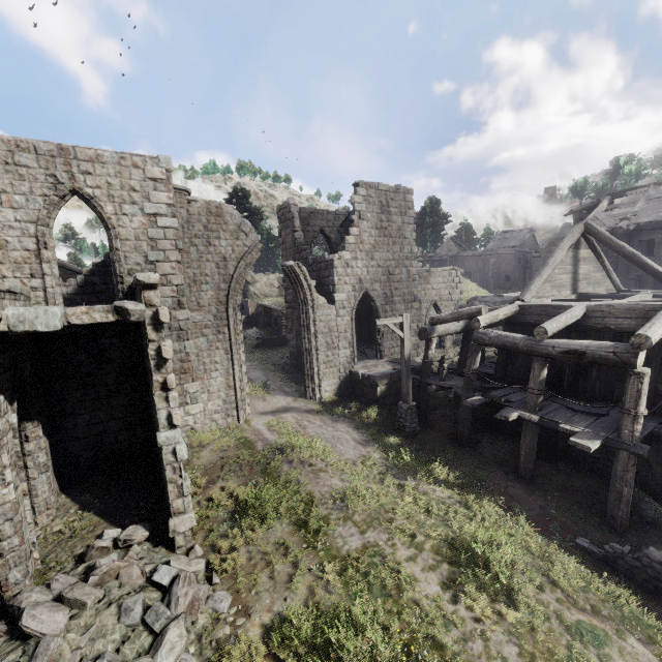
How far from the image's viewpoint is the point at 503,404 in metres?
10.8

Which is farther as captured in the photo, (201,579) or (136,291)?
(136,291)

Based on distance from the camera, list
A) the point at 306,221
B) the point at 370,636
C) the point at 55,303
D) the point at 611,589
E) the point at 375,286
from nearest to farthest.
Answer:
the point at 370,636, the point at 611,589, the point at 55,303, the point at 375,286, the point at 306,221

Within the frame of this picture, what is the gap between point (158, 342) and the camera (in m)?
7.93

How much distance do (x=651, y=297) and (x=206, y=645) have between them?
1751cm

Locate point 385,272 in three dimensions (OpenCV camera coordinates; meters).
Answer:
(3.05, -3.28, 18.56)

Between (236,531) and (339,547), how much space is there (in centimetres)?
268

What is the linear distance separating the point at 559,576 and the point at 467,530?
1.93 meters

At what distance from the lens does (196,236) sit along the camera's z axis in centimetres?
1310

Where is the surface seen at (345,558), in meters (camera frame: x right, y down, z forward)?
(0.35, 5.27, 7.68)

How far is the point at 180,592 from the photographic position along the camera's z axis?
21.0 ft

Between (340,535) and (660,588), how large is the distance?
663 centimetres

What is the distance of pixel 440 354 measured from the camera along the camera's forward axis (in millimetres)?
22750

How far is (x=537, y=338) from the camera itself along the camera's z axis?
9820mm

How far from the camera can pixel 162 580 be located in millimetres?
6719

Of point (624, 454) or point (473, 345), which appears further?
point (473, 345)

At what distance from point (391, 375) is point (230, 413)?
7631 millimetres

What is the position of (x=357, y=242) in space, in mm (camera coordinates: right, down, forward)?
(1387, -4651, 17406)

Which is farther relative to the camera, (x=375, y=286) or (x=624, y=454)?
(x=375, y=286)

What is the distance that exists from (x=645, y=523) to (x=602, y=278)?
1176 cm

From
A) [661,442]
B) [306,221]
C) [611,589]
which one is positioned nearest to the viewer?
[611,589]

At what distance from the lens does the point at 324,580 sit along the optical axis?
7.21m

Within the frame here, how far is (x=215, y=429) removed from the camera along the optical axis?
13.8m
